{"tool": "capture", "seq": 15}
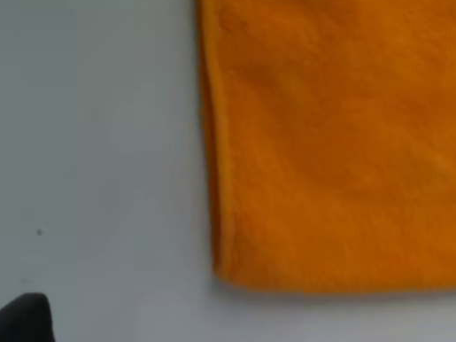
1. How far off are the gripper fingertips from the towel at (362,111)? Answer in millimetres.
133mm away.
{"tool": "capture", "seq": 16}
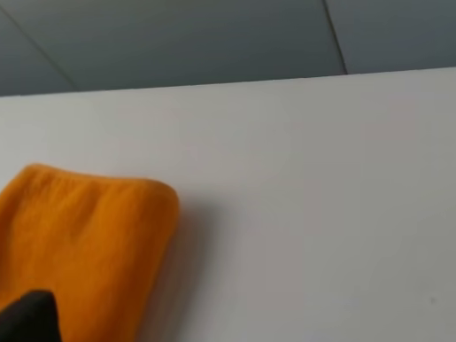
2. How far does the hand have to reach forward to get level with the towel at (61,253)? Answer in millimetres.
About 273mm along the axis.
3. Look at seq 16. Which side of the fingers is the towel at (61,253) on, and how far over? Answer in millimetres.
I'd say 142mm left.
